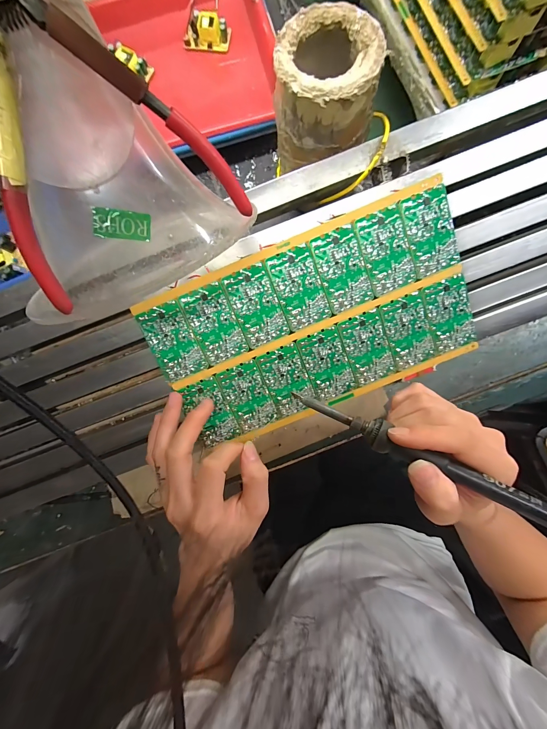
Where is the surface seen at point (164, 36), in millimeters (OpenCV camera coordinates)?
(-158, -477, 405)

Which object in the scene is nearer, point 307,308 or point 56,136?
point 56,136

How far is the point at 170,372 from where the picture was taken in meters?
0.239

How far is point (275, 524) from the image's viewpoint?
0.493 m

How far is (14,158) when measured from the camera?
0.123 m

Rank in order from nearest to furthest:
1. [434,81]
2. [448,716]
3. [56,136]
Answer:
1. [56,136]
2. [448,716]
3. [434,81]

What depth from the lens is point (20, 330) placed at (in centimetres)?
28.1

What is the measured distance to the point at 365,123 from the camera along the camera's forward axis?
0.280m

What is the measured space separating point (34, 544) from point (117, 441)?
196 mm

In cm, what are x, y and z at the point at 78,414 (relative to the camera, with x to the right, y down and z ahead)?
(-22.2, 5.7, 31.7)

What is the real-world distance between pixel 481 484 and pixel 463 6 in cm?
39.7

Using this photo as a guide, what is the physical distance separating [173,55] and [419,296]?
0.504 meters

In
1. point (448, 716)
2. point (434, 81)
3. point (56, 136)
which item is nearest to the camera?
point (56, 136)

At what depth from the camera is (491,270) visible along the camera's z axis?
0.307 meters

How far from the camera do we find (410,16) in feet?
0.982

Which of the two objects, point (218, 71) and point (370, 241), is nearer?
point (370, 241)

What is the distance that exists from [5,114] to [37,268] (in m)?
0.061

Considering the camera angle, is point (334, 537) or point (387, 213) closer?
point (387, 213)

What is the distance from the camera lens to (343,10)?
24.5 cm

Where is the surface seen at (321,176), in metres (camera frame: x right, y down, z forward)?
(0.047, -0.184, 0.272)

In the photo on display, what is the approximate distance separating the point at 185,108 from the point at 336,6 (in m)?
0.230

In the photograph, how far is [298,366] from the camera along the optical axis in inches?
9.67

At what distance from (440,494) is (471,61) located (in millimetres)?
380
